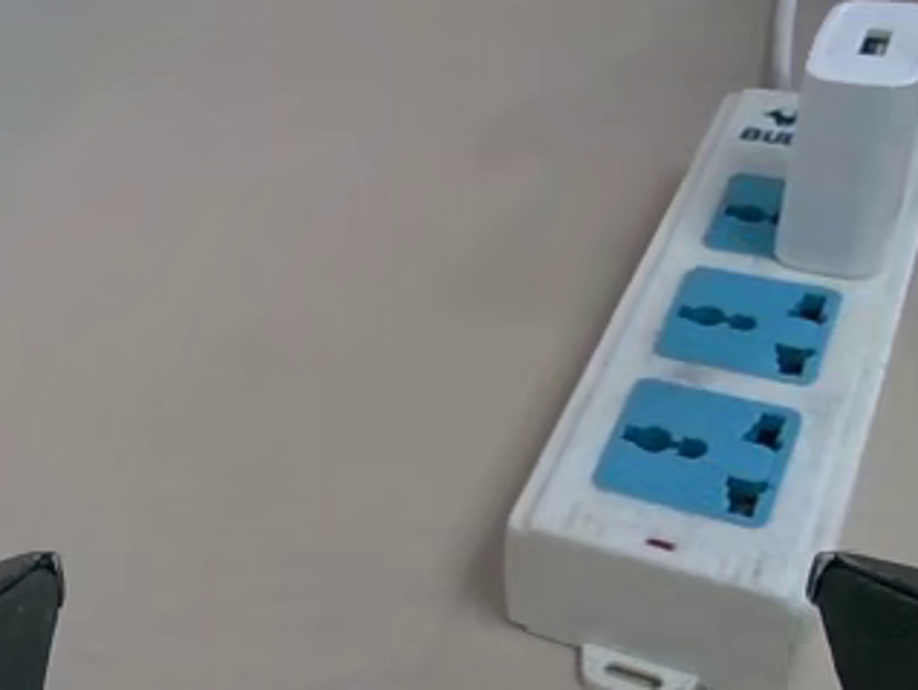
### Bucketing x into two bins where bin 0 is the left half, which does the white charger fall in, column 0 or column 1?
Column 1.

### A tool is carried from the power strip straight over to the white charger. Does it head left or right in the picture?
Right.

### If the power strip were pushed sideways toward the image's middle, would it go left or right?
Left.

